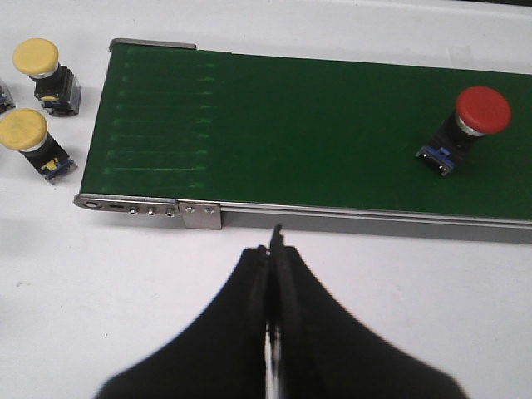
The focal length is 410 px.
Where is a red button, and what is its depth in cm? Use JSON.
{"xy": [483, 108], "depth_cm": 30.5}
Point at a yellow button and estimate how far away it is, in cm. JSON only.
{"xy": [22, 128], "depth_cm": 33.2}
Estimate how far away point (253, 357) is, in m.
0.074
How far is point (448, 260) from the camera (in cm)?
39.5
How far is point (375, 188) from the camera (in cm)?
34.0
